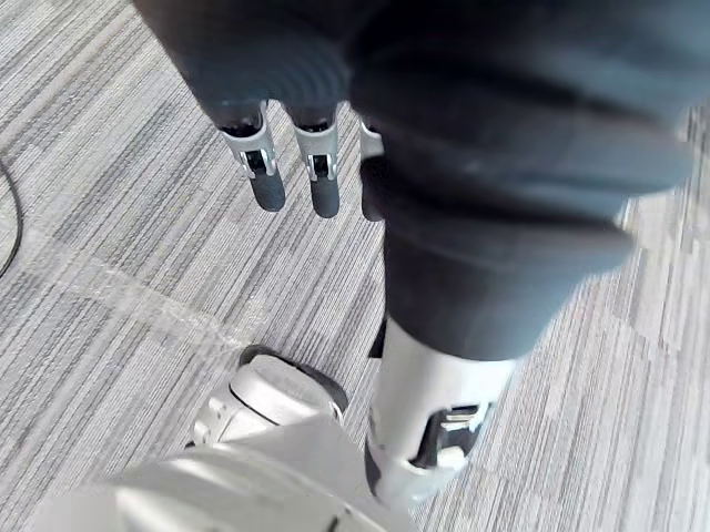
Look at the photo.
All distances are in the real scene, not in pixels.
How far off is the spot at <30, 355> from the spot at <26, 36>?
about 0.47m
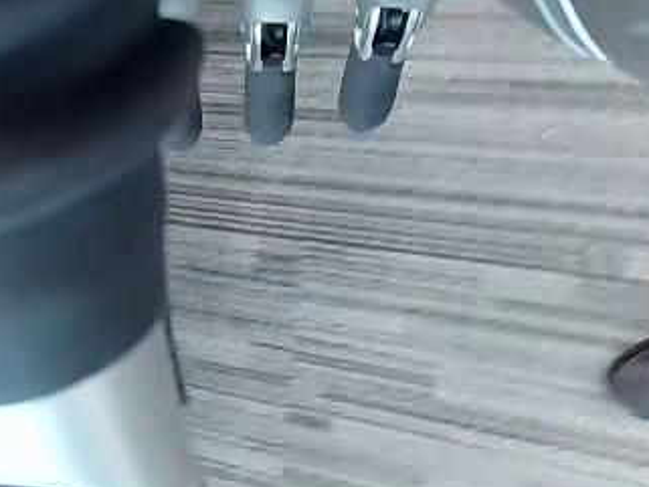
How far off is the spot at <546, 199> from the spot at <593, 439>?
about 0.22m
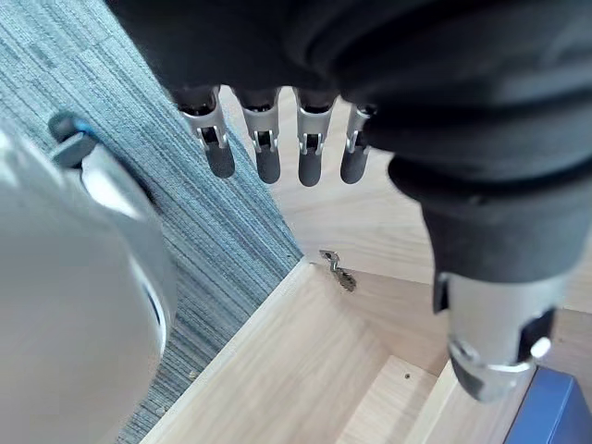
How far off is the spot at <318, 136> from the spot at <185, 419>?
about 0.59m
